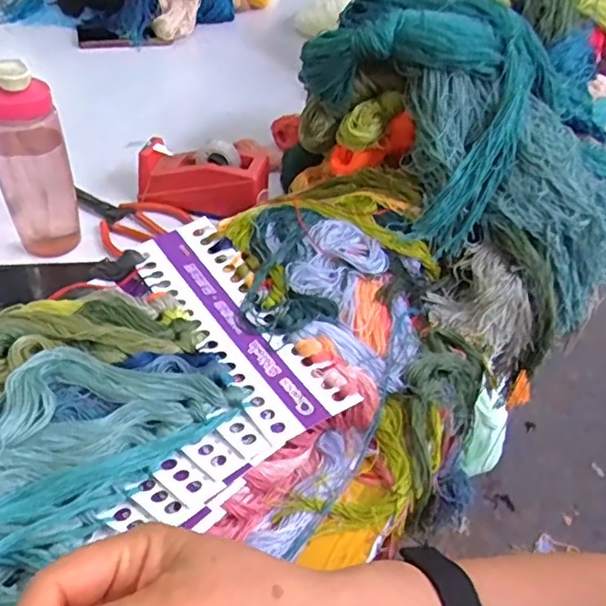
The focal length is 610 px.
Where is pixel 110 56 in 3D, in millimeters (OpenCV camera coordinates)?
(-346, -443, 1097)

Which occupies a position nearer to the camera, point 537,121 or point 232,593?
point 232,593

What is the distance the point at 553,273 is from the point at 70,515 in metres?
0.488

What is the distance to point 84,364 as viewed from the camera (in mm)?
434

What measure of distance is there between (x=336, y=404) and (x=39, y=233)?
37.6cm

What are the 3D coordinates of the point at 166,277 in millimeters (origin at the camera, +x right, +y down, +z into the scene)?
(-120, -22, 539)

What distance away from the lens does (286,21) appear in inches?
48.41

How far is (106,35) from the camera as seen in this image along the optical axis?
3.690ft

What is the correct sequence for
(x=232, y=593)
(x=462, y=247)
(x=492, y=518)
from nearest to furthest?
1. (x=232, y=593)
2. (x=462, y=247)
3. (x=492, y=518)

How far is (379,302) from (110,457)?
0.271 metres

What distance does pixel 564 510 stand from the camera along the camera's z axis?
125.1cm

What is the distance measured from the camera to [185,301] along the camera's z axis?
520 mm

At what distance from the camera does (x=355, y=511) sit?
458 mm

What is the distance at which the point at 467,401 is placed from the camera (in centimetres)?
55.4

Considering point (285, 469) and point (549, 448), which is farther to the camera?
point (549, 448)

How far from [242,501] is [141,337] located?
0.146m

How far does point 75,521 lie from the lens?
37.8 centimetres

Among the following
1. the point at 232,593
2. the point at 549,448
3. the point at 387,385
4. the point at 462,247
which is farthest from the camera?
the point at 549,448

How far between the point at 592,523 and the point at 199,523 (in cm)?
112.3

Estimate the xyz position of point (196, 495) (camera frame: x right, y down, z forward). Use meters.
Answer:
(-0.069, 0.126, 0.400)

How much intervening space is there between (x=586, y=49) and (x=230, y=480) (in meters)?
0.842

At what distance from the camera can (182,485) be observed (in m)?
0.406

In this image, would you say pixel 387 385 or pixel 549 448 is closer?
pixel 387 385
